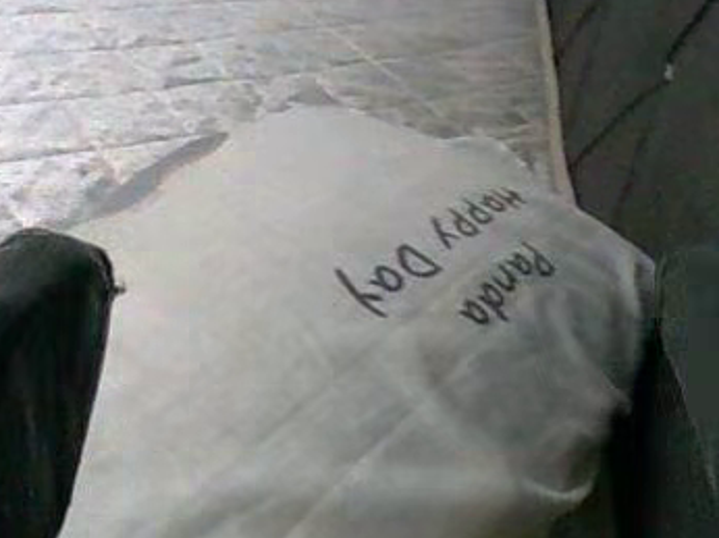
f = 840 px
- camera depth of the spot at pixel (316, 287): 39.2 cm
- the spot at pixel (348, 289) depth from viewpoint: 39.1 cm
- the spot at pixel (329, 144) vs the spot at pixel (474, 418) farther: The spot at pixel (329, 144)
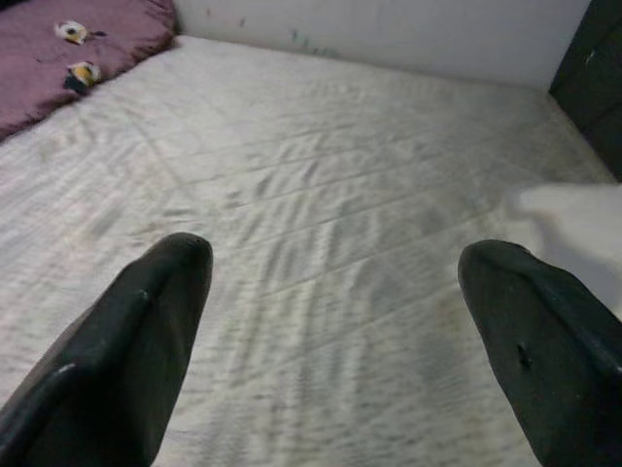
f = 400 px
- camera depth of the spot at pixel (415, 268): 58.8 cm
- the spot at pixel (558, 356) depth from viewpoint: 6.3 cm
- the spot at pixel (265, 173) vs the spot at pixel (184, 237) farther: The spot at pixel (265, 173)
